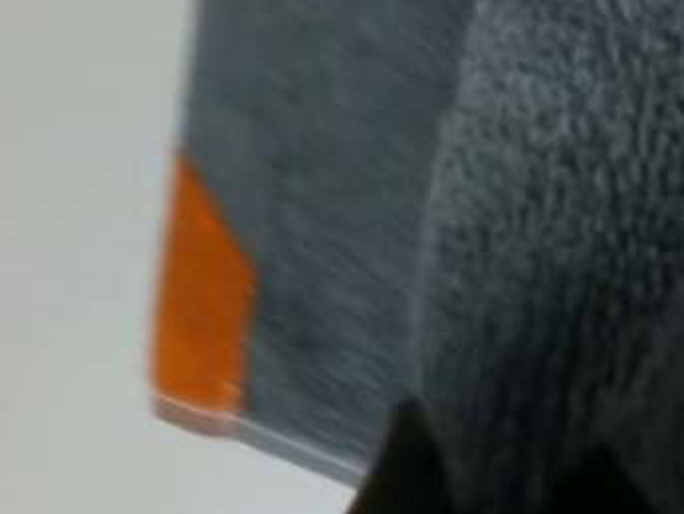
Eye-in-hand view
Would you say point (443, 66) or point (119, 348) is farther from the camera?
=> point (119, 348)
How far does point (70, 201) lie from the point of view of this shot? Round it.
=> about 25 centimeters
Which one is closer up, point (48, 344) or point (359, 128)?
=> point (359, 128)
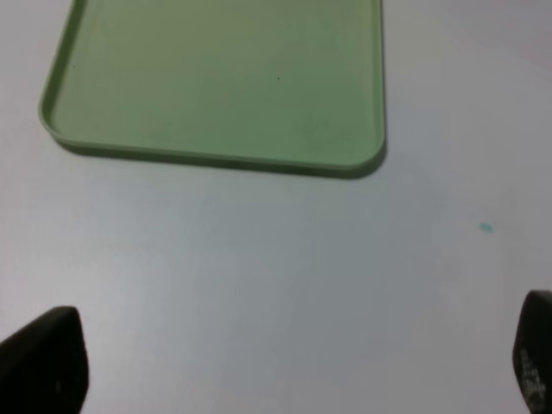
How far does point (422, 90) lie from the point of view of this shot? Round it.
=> about 46 centimeters
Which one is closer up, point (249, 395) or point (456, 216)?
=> point (249, 395)
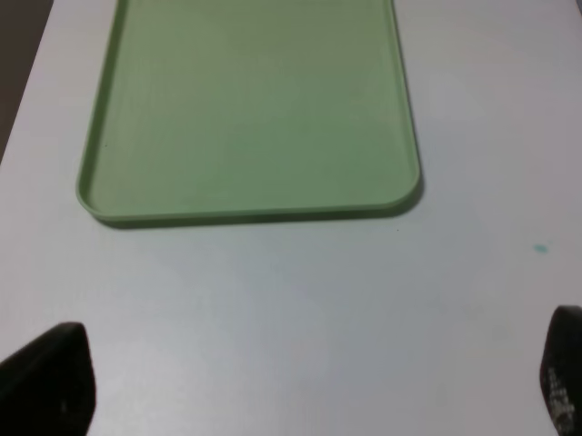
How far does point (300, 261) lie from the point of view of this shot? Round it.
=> about 40 centimeters
